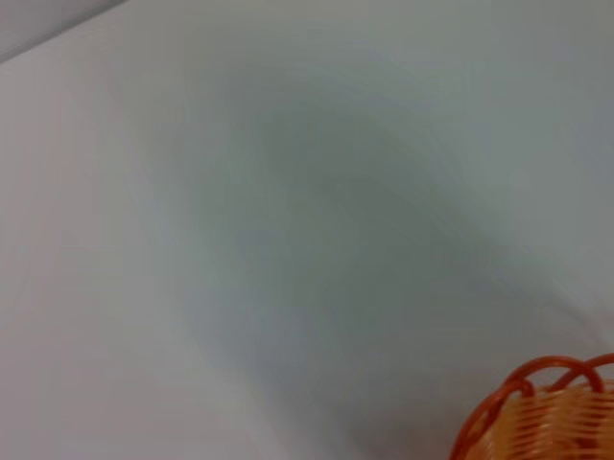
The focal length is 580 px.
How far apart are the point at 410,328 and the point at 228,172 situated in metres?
0.106

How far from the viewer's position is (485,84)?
303 millimetres

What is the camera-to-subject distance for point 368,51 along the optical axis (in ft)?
1.002

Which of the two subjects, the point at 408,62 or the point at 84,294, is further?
the point at 408,62

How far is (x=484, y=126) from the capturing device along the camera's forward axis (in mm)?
291

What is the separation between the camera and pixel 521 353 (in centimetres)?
24.1

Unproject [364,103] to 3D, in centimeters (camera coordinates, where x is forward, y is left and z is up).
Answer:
(29.1, -3.2, 6.5)

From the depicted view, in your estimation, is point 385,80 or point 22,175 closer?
point 22,175

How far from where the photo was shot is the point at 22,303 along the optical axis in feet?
0.763

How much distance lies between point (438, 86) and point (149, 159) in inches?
5.86

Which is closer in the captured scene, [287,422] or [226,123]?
[287,422]

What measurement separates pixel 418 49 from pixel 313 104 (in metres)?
0.069

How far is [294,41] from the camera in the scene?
304 mm

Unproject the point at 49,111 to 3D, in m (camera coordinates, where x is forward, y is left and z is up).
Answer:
(0.273, 0.116, 0.056)

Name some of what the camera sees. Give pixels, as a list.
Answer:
- basket [537, 412]

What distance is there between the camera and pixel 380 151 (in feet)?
0.914

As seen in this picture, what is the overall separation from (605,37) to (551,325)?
178mm

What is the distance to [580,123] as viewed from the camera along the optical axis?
29.7 cm
